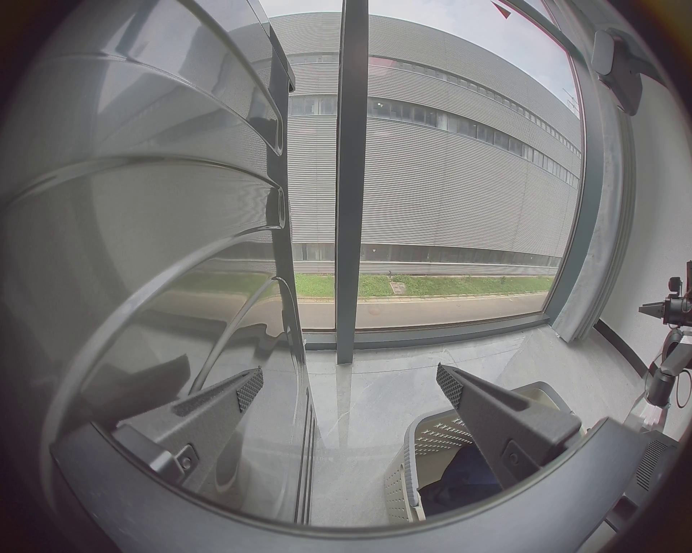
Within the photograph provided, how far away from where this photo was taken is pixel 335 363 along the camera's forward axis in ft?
2.47

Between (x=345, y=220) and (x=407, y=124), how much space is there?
0.42m

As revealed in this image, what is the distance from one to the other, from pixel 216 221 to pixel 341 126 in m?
0.47

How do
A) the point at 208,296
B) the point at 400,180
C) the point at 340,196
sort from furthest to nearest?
the point at 400,180 → the point at 340,196 → the point at 208,296

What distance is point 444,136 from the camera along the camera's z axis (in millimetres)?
525

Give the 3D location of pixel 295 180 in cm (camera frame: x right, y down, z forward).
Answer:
(-16.3, -31.3, 56.2)

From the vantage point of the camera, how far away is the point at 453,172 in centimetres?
58.6

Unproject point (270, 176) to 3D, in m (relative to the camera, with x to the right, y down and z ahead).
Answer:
(-0.073, -0.097, 0.161)

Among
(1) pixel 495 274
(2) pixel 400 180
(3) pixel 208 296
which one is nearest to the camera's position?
(3) pixel 208 296

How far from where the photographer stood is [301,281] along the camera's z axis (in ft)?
2.40

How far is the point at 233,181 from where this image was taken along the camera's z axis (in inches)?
3.99

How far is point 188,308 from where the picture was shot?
0.226 ft

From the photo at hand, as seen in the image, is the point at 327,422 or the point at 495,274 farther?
the point at 495,274

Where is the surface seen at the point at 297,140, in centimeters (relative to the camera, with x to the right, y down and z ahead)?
(-15.0, -42.8, 50.2)

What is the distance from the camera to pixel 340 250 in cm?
53.6

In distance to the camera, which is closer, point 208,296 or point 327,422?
point 208,296

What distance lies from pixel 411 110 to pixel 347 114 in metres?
0.29

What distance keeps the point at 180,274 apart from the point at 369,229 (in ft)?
2.14

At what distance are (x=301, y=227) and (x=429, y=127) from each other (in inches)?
22.77

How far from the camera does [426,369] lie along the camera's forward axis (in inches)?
28.12

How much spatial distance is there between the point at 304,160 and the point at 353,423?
34.20 inches

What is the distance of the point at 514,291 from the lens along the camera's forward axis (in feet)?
2.81

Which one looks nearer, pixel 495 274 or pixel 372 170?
pixel 372 170
